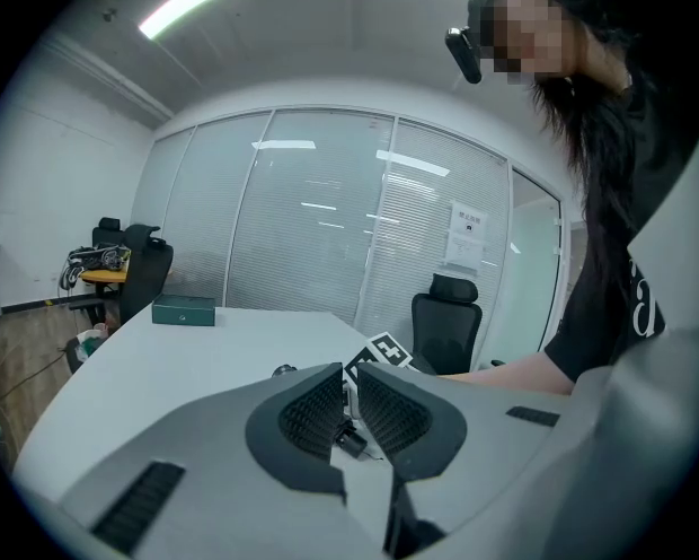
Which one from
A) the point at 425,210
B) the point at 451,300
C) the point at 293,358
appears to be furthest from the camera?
the point at 425,210

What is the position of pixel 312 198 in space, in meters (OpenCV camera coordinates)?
(-0.262, -0.590, 1.143)

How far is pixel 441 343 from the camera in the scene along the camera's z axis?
0.954 m

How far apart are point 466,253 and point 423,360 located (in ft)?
2.863

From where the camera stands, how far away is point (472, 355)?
1.163 metres

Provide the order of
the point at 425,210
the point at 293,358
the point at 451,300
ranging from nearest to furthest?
the point at 293,358 → the point at 451,300 → the point at 425,210

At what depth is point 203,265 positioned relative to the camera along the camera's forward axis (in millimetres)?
1206

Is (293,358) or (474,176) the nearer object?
(293,358)

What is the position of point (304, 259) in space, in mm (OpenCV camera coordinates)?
(-315, -148, 1176)

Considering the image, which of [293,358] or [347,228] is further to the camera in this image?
[347,228]

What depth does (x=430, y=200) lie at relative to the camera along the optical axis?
110.6 cm

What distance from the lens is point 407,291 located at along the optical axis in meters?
1.156

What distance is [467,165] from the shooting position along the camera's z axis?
106.8cm

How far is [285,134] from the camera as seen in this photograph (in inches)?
43.70

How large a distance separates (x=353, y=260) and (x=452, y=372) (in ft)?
3.247

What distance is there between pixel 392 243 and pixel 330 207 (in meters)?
0.503

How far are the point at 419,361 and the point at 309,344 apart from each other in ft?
1.609

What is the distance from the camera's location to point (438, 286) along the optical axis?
0.997 meters

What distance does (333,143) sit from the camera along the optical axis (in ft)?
3.629

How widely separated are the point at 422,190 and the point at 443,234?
0.356 metres

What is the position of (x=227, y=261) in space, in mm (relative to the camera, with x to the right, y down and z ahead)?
(-987, -153, 1197)

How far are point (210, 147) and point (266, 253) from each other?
52.37 inches
